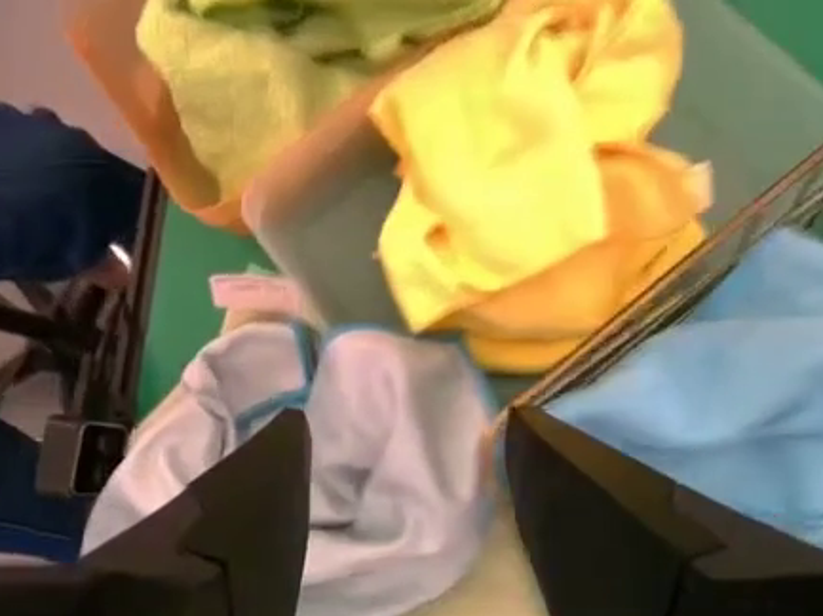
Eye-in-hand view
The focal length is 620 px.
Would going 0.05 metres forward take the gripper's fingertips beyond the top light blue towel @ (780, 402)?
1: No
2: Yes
1
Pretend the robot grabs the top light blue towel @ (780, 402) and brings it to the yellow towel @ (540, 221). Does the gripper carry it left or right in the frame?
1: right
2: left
2
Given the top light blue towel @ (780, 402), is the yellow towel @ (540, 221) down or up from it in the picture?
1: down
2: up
2
